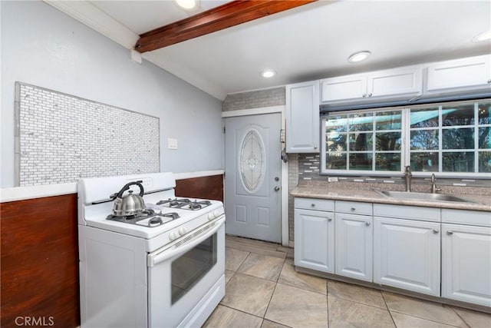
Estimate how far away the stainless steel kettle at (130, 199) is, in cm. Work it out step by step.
Edge pixels: (129, 182), (129, 216)
Actual size ≈ 23.2 cm
Size in the image = 216 - 182 = 34 px
Focal length ≈ 190 px
Distance = focal length · actual size / size in the image = 190 · 23.2 / 34 = 129.6 cm
